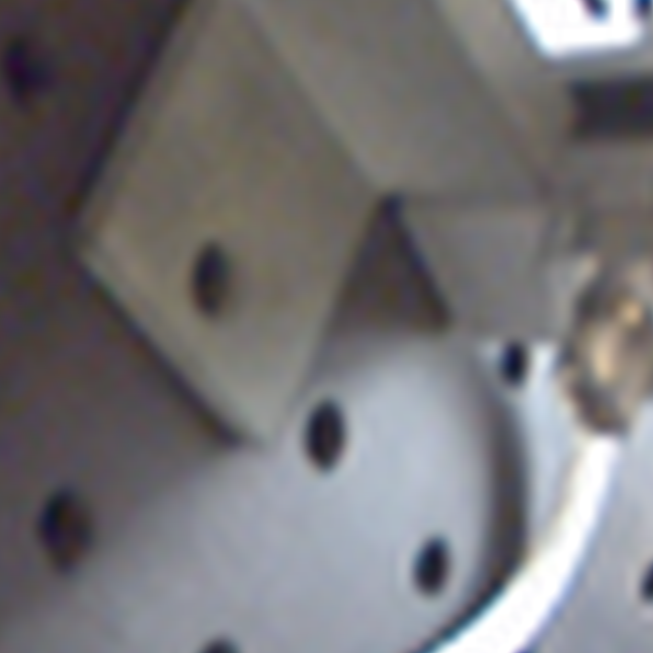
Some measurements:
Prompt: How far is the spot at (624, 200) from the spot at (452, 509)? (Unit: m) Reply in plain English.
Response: 0.05 metres or so.

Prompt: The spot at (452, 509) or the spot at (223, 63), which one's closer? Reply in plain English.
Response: Should be the spot at (223, 63).

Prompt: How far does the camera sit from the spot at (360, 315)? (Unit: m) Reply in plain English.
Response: Looks like 0.14 metres.

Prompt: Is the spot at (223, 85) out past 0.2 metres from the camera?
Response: No

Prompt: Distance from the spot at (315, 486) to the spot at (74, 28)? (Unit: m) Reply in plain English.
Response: Roughly 0.05 metres.

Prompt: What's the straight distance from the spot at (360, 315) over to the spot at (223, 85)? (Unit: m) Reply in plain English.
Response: That's roughly 0.03 metres.

